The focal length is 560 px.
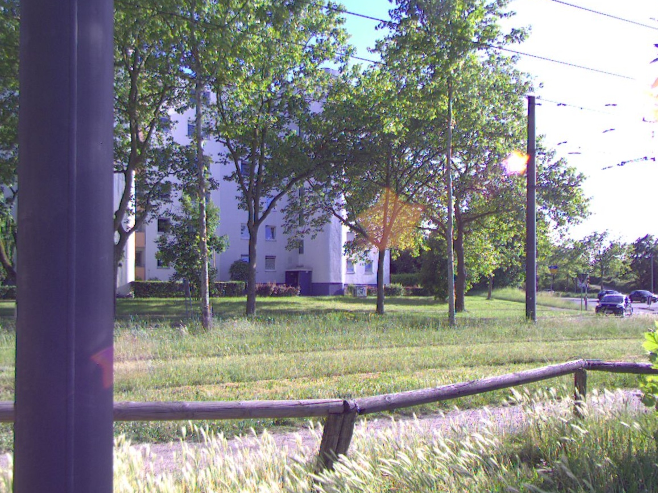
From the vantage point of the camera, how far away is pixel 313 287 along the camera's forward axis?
171ft

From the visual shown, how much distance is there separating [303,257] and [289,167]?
80.2 feet

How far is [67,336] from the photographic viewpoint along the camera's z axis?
1046cm

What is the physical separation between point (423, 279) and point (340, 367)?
41.0m

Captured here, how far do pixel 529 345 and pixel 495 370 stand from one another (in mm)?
3554

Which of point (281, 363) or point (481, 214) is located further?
point (481, 214)

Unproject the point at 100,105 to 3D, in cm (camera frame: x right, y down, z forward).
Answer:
(-80, -47, 193)

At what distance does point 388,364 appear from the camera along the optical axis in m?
9.45

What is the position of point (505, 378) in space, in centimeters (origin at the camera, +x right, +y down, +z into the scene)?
(248, 180, 803)

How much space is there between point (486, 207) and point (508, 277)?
3620 cm

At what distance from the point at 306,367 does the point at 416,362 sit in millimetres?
2042

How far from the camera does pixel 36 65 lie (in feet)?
5.84

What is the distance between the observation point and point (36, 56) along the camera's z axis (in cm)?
177

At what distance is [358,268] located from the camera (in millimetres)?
59935

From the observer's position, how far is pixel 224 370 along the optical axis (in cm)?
836

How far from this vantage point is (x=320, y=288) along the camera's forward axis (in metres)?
51.6

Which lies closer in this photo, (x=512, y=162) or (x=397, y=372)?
(x=397, y=372)

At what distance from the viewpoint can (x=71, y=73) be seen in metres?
1.83

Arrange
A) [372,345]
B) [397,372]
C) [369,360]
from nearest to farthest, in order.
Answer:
1. [397,372]
2. [369,360]
3. [372,345]

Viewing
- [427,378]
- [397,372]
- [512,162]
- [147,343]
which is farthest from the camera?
[512,162]

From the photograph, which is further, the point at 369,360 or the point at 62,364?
the point at 369,360

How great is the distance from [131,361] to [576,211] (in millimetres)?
30101

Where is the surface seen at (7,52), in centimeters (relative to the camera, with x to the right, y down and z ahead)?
(-106, -62, 181)
